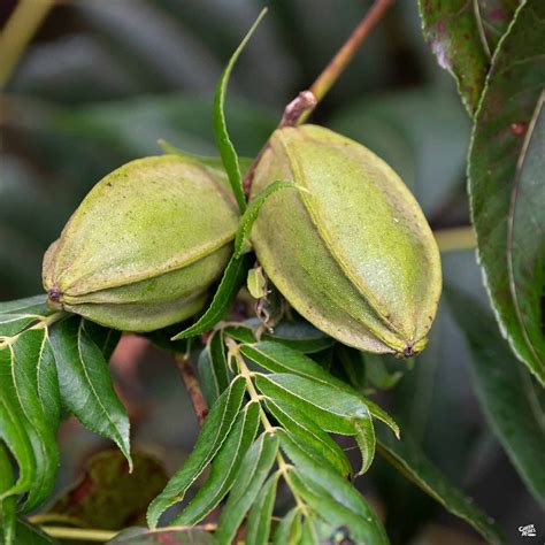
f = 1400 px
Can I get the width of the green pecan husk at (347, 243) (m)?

0.030 m

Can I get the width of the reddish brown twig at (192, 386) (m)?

0.003 m

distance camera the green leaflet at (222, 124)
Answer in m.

0.266 m

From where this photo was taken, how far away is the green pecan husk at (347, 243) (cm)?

25.4 cm

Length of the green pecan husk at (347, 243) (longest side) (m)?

0.048 m

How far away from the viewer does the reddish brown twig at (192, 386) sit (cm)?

27.4 cm

